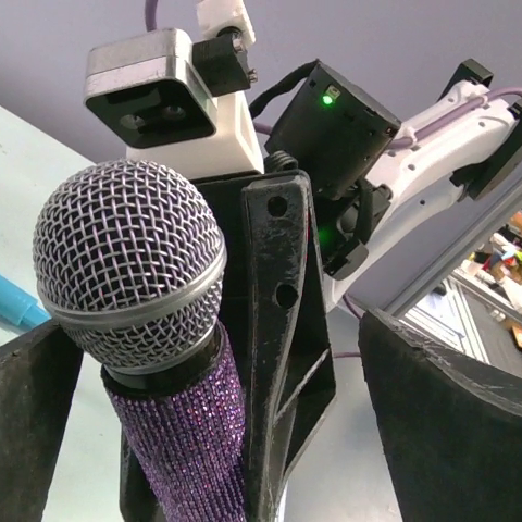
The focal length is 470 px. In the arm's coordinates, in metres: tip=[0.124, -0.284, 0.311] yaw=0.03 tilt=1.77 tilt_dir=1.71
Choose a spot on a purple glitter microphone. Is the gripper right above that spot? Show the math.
Purple glitter microphone: pixel (128, 236)
Spot straight below the gripper: below the image
Gap right in the image ≈ -0.040 m
Gap up in the image ≈ -0.021 m, ignoring height (the point only appears above the landing spot because of the viewpoint)
Image right, in the arm's axes = (cos(yaw), sin(yaw)) = (cos(0.03), sin(0.03)) = (1.000, 0.030)
Image up, in the arm's axes = (-sin(yaw), cos(yaw)) = (-0.030, 1.000)
Move = gap right × image right + gap up × image up = -0.040 × (1.000, 0.030) + (-0.021) × (-0.030, 1.000) = (-0.039, -0.022) m
New position = tip + move = (0.124, -0.284) + (-0.039, -0.022) = (0.085, -0.306) m
Length of the move = √((-0.039)² + (-0.022)²) = 0.045 m
Lined up (within 0.02 m)? 0.045 ≥ 0.02, so no
